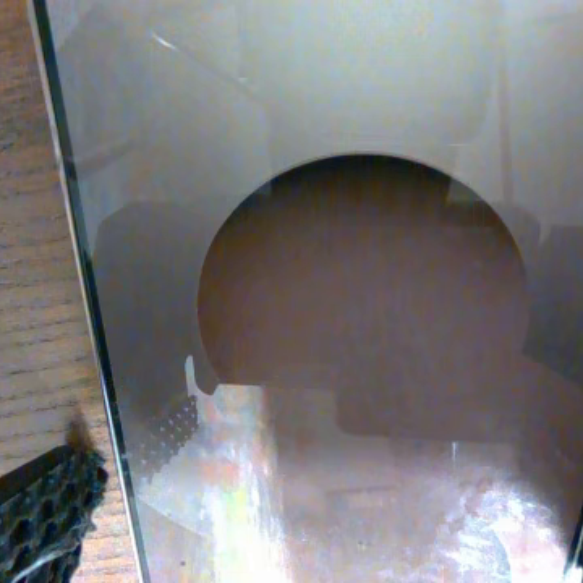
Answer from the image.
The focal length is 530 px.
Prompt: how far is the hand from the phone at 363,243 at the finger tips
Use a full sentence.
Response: The gap between the jaw tips and the phone at 363,243 is about 0.045 meters.

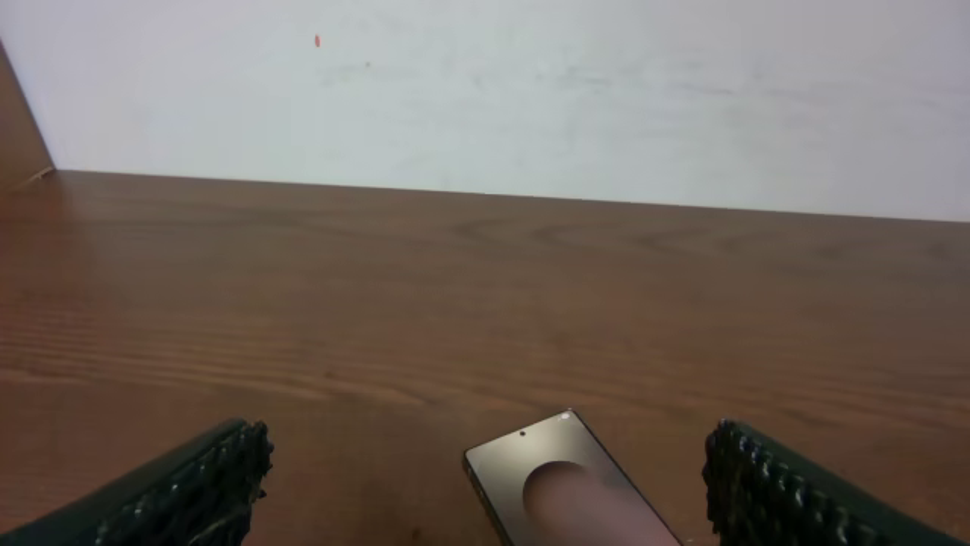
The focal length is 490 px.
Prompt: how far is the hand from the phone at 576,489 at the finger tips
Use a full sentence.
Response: The gap between the jaw tips and the phone at 576,489 is about 0.190 meters.

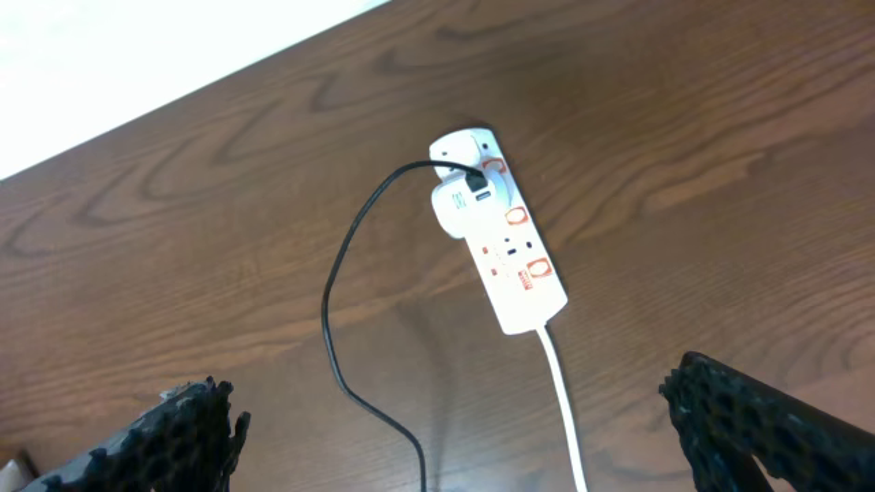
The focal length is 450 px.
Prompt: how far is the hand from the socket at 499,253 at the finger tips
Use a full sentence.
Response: The gap between the jaw tips and the socket at 499,253 is about 0.325 meters.

